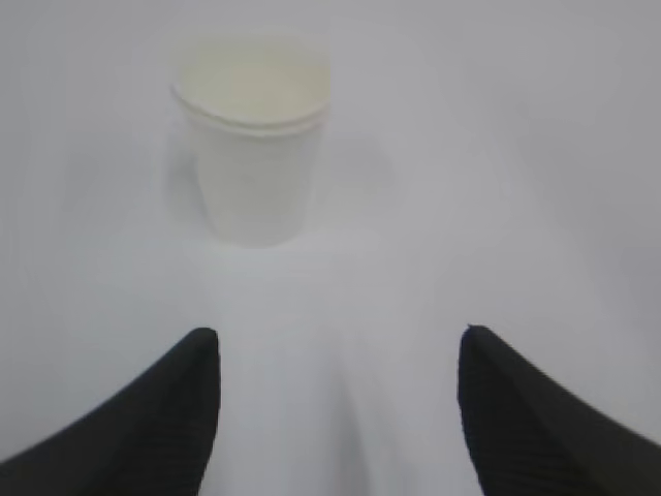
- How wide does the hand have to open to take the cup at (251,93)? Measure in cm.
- around 5.4 cm
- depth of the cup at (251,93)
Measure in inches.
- around 9.8 in
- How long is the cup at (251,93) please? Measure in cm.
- around 10.0 cm
